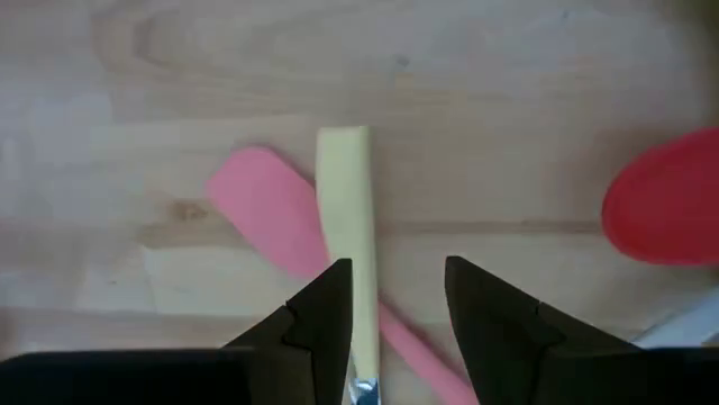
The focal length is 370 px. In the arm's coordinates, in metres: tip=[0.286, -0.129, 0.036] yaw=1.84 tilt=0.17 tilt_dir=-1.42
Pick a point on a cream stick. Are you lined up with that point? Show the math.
Cream stick: at (344, 203)
Spot straight below the gripper: (404, 221)
Offset right in the picture ≈ -0.022 m
Offset up in the picture ≈ 0.011 m
Picture right, in the arm's axes = (cos(yaw), sin(yaw)) = (cos(1.84), sin(1.84)) = (-0.266, 0.964)
Picture up, in the arm's axes = (-sin(yaw), cos(yaw)) = (-0.964, -0.266)
Move = offset right × picture right + offset up × picture up = -0.022 × (-0.266, 0.964) + 0.011 × (-0.964, -0.266) = (-0.005, -0.024) m
Target = tip + move = (0.286, -0.129) + (-0.005, -0.024) = (0.281, -0.153) m
Distance to move = √((-0.005)² + (-0.024)²) = 0.025 m
Lined up (within 0.02 m)? 0.025 ≥ 0.02, so no
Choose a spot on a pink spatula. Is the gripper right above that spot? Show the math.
Pink spatula: at (270, 214)
Spot straight below the gripper: (404, 221)
Offset right in the picture ≈ -0.056 m
Offset up in the picture ≈ 0.002 m
Picture right, in the arm's axes = (cos(yaw), sin(yaw)) = (cos(1.84), sin(1.84)) = (-0.266, 0.964)
Picture up, in the arm's axes = (-sin(yaw), cos(yaw)) = (-0.964, -0.266)
Move = offset right × picture right + offset up × picture up = -0.056 × (-0.266, 0.964) + 0.002 × (-0.964, -0.266) = (0.013, -0.055) m
Target = tip + move = (0.286, -0.129) + (0.013, -0.055) = (0.299, -0.184) m
Distance to move = √(0.013² + (-0.055)²) = 0.057 m
Lined up (within 0.02 m)? 0.057 ≥ 0.02, so no
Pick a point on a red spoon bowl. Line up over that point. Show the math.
Red spoon bowl: at (663, 197)
Spot straight below the gripper: (404, 221)
Offset right in the picture ≈ 0.075 m
Offset up in the picture ≈ 0.022 m
Picture right, in the arm's axes = (cos(yaw), sin(yaw)) = (cos(1.84), sin(1.84)) = (-0.266, 0.964)
Picture up, in the arm's axes = (-sin(yaw), cos(yaw)) = (-0.964, -0.266)
Move = offset right × picture right + offset up × picture up = 0.075 × (-0.266, 0.964) + 0.022 × (-0.964, -0.266) = (-0.041, 0.066) m
Target = tip + move = (0.286, -0.129) + (-0.041, 0.066) = (0.245, -0.063) m
Distance to move = √((-0.041)² + 0.066²) = 0.078 m
Lined up already (within 0.02 m)? 0.078 ≥ 0.02, so no
